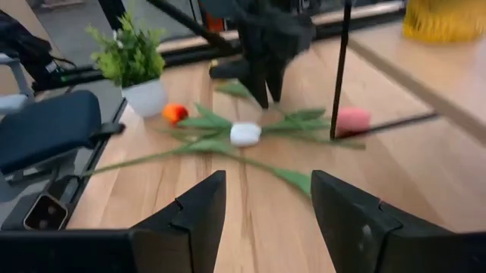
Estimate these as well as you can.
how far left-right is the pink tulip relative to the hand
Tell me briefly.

Roughly 14 cm right for the pink tulip.

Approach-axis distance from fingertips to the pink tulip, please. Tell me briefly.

23 cm along the approach axis.

